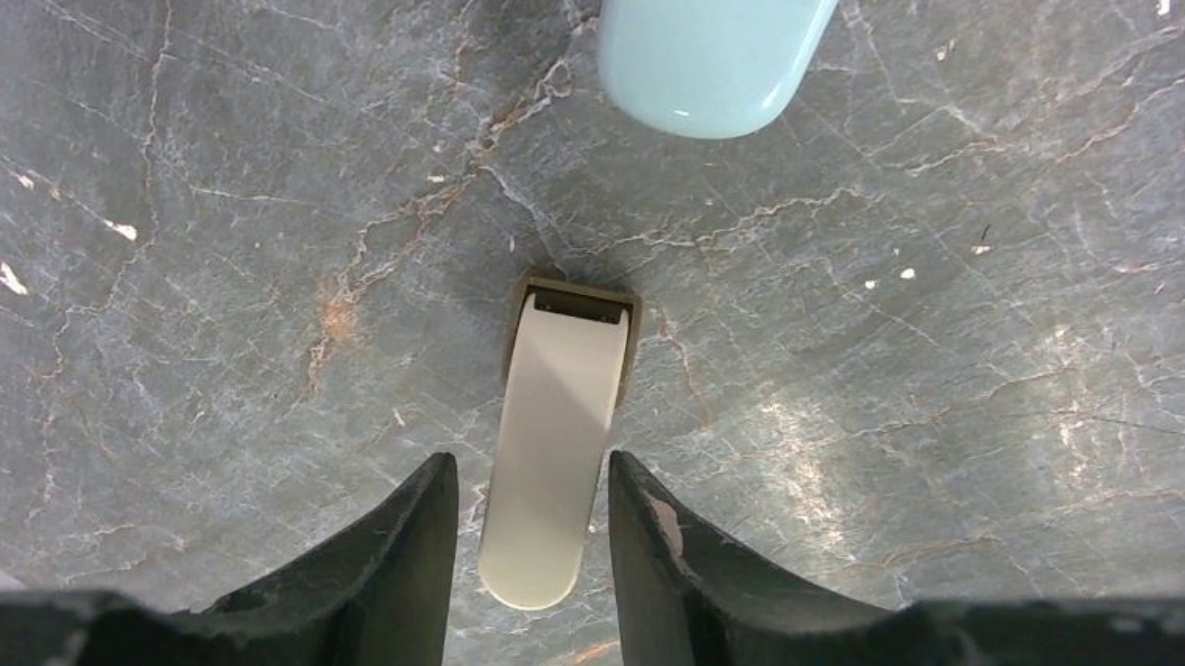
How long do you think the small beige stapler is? My estimate is 70 mm.
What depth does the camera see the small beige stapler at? The depth is 137 mm.
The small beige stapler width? Maybe 21 mm.
